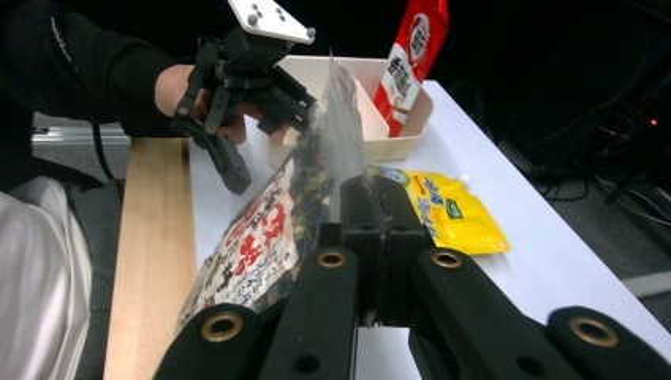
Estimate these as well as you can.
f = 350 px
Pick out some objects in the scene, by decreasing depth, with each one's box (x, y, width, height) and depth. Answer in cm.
1. white plastic bin: [269, 55, 165, 108], 50.0 cm
2. yellow pouch: [369, 165, 141, 90], 43.7 cm
3. red snack bag: [373, 0, 75, 138], 43.2 cm

